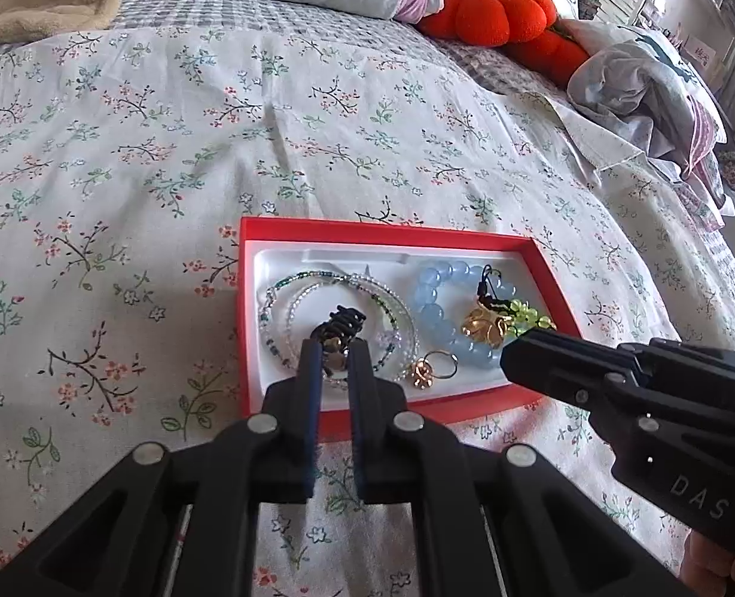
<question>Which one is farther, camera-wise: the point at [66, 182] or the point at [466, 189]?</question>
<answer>the point at [466, 189]</answer>
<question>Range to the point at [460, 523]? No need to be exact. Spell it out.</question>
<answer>five centimetres</answer>
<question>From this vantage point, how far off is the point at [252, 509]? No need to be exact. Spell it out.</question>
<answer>six centimetres</answer>
